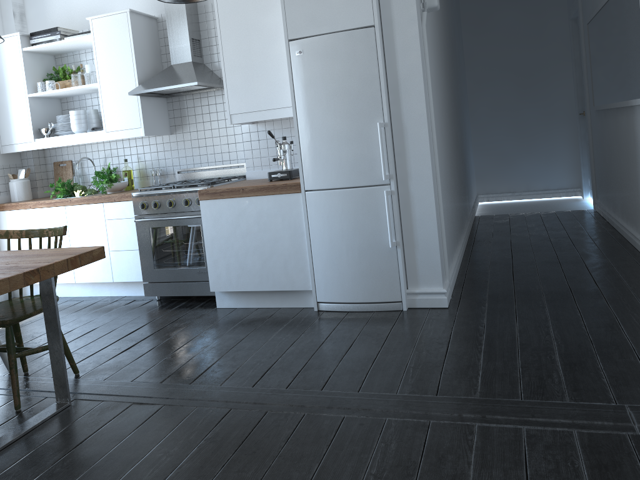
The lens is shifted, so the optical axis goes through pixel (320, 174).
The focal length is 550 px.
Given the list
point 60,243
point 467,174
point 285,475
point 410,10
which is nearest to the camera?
point 285,475

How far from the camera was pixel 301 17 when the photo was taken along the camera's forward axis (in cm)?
356

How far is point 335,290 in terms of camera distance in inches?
143

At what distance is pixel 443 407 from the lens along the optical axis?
2.24 metres

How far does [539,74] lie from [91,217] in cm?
606

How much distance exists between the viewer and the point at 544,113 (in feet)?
25.1

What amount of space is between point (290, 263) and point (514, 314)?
1.45 m

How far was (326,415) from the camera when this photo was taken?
89.9 inches

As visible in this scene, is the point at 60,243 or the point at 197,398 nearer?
the point at 197,398

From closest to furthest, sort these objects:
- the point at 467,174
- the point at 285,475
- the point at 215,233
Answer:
the point at 285,475, the point at 215,233, the point at 467,174

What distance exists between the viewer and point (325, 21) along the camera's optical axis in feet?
11.5

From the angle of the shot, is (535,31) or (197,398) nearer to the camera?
(197,398)

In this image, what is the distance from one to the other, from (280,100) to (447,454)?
2666 mm

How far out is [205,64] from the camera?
4.74 meters

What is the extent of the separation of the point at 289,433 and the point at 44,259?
1.42 m

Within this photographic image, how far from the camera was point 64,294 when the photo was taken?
490 centimetres

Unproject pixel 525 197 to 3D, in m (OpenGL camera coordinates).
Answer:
(2.92, -0.33, -7.82)

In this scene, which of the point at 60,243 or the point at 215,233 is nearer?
the point at 60,243

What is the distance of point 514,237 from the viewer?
211 inches

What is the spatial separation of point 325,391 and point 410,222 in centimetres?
135

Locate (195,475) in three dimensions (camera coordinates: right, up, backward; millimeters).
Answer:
(-441, -1069, -1955)

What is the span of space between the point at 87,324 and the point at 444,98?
3291 millimetres

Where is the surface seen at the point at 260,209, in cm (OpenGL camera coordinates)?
(-41, -24, -378)
